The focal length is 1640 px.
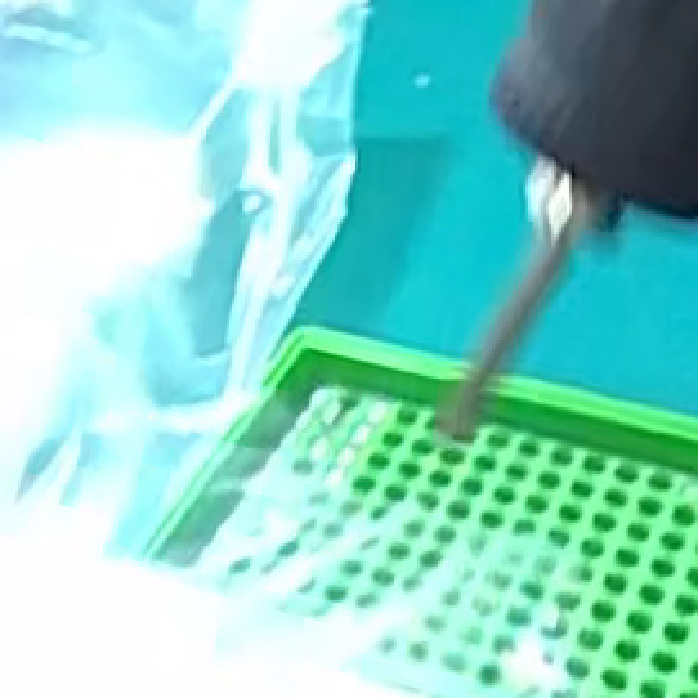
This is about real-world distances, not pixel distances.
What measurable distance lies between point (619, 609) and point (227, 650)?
84mm

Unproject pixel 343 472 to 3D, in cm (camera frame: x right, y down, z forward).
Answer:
(-0.1, 2.9, 38.4)

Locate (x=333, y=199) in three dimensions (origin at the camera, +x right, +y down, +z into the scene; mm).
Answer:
(-4, -40, 441)

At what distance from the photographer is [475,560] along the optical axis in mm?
359

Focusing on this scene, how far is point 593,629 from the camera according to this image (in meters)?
0.342

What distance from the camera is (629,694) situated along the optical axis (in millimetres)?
329

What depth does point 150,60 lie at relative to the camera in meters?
0.420

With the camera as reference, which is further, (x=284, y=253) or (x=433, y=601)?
(x=284, y=253)

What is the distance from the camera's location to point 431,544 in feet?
1.195

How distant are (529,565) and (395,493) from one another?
1.48 inches

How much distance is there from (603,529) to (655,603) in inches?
0.91

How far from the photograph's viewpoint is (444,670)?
0.336 metres

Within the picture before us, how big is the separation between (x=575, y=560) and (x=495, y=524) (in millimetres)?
20

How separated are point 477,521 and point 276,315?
9.7cm

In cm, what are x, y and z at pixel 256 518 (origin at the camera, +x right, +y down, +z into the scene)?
(-2.1, 3.9, 37.5)

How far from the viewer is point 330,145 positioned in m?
0.450

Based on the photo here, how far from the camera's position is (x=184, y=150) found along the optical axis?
1.552ft

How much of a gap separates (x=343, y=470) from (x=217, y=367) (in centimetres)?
5.9

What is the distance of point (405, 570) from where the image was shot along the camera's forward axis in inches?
14.22
